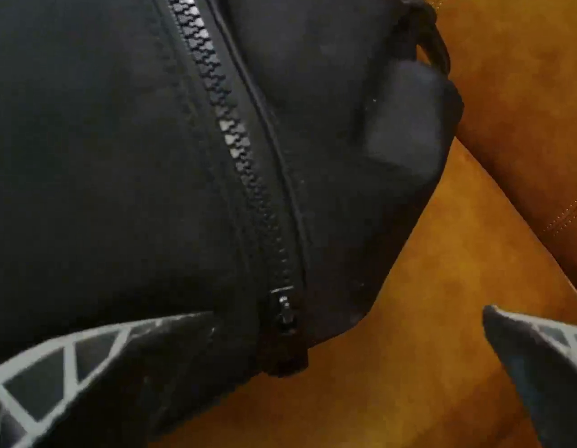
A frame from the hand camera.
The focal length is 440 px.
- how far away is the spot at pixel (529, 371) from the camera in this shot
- About 8.7 cm from the camera.
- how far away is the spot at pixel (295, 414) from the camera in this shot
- About 28.4 cm from the camera.
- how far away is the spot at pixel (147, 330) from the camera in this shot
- About 9.4 cm from the camera.
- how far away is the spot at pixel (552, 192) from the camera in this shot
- About 41.2 cm from the camera.
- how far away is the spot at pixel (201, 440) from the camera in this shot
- About 27.2 cm from the camera.
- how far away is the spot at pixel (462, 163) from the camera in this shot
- About 43.4 cm from the camera.
